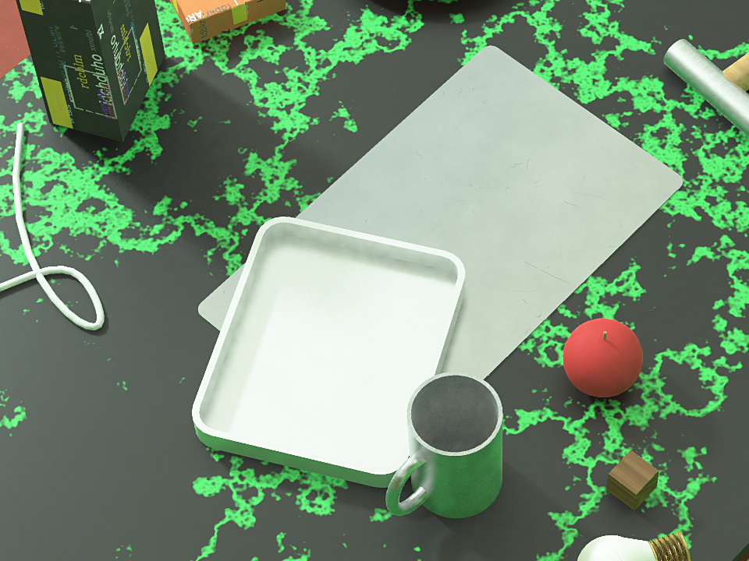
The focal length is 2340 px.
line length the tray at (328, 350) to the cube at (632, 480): 0.3 meters.
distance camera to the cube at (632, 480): 1.7 meters.
